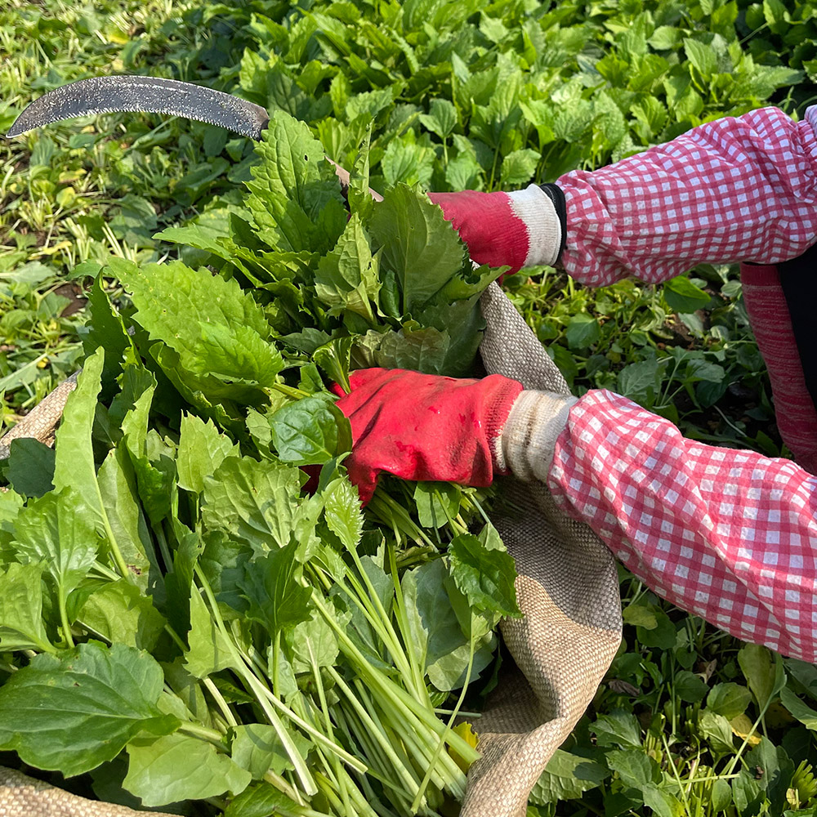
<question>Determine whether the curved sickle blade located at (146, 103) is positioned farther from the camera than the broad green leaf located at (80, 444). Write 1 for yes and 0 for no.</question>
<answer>1</answer>
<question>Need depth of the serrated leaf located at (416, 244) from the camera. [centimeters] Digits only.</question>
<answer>99.4</answer>
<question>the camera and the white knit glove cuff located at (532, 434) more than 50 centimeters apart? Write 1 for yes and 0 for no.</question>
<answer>1</answer>
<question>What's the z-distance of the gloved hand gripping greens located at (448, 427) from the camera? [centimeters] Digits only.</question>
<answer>94.8</answer>
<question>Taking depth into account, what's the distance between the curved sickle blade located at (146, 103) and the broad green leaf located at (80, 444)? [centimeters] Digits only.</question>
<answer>35.6</answer>
